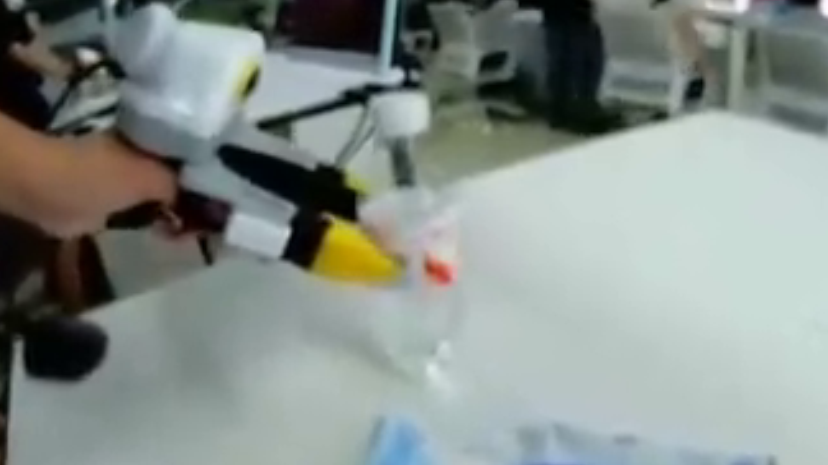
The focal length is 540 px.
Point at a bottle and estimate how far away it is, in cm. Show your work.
Position in the image: (412, 218)
Edges: (377, 233), (459, 231)
Size in pixels = sqrt((459 - 377)^2 + (233 - 231)^2) = 82 px
Real size: about 4.9 cm
Depth = focal length * real size / size in pixels = 540 * 4.9 / 82 = 32.3 cm
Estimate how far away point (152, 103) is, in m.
0.242
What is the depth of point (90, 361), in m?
0.372
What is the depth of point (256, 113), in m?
0.496
